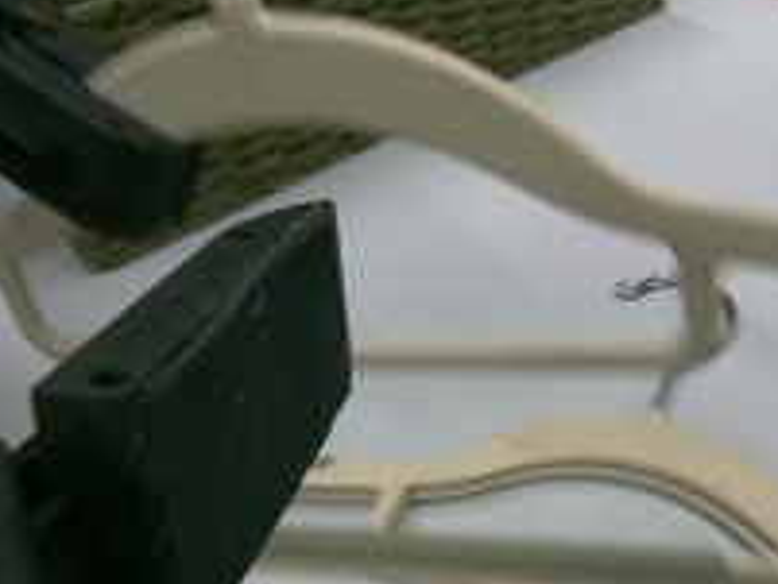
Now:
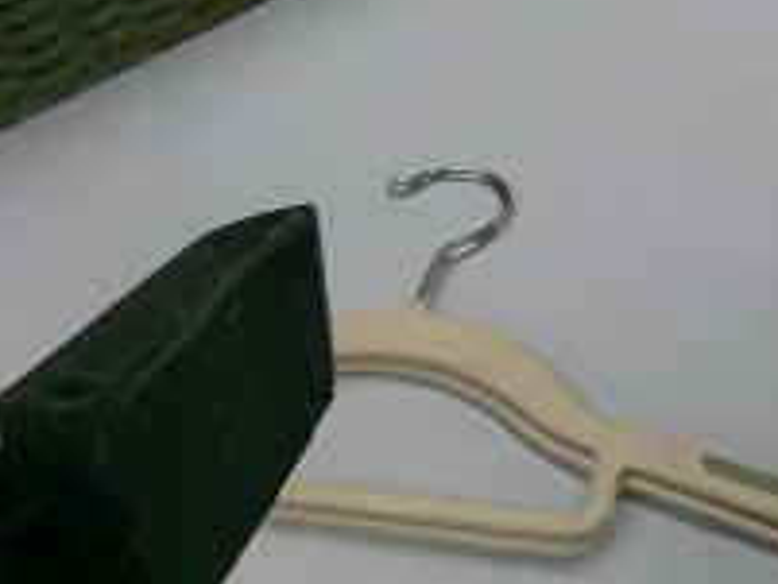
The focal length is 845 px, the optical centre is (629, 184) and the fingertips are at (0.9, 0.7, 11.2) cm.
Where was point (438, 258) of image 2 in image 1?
[669, 368]
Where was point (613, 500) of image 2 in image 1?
out of view
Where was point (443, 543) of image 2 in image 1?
out of view
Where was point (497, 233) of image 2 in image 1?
[724, 348]
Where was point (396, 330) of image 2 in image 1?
[637, 439]
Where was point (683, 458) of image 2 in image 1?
out of view
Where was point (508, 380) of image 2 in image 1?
[749, 503]
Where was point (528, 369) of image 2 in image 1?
[767, 492]
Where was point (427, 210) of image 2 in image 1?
[655, 317]
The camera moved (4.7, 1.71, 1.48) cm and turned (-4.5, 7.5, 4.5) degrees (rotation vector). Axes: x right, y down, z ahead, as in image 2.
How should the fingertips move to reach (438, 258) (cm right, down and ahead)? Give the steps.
Same point in image 1: (669, 368)
Lens distortion: small
With the camera's turn undone = (669, 368) rotated by (4.5, -7.5, -4.5) degrees = (570, 300)
Parallax in x = 570 − 438 = 132 px
Pixels from centre = 570 − 629 = -59 px
Depth = (focal length × move right − pixels from centre × move ahead) ÷ parallax = (845 × 4.7 − (-59) × 1.48) ÷ 132 = (3971.5 − (-87.32)) ÷ 132 = 4058.82 ÷ 132 = 30.7 cm
Right of the camera = (x − centre x) × depth ÷ focal length = (438 − 629) × 30.7 ÷ 845 = -6.9 cm
Down from the camera = (y − centre y) × depth ÷ focal length = (258 − 184) × 30.7 ÷ 845 = 2.7 cm
From the fingertips = (right, down, depth) − fingertips = (-6.9, 2.7, 30.7) − (0.9, 0.7, 11.2) = (-7.8, 2.0, 19.5) cm
Between the fingers? no
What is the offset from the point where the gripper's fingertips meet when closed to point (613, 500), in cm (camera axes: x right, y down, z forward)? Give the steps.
Same point in image 1: out of view, so can't triangulate
Depth ≈ 22.7 cm
Right of the camera = (x − centre x) × depth ÷ focal length = (613 − 629) × 22.7 ÷ 845 = -0.4 cm
Down from the camera = (y − centre y) × depth ÷ focal length = (500 − 184) × 22.7 ÷ 845 = 8.5 cm
From the fingertips = (right, down, depth) − fingertips = (-0.4, 8.5, 22.7) − (0.9, 0.7, 11.2) = (-1.3, 7.8, 11.5) cm
Between the fingers? no
